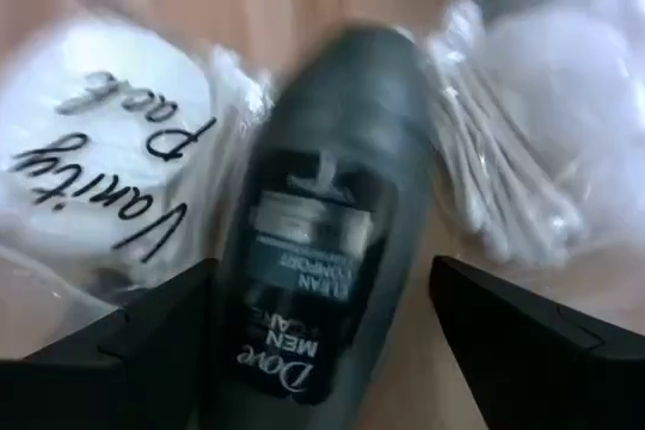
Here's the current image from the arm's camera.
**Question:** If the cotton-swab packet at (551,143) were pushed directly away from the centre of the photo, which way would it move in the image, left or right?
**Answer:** right

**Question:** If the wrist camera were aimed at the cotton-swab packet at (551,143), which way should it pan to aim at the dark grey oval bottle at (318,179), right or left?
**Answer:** left

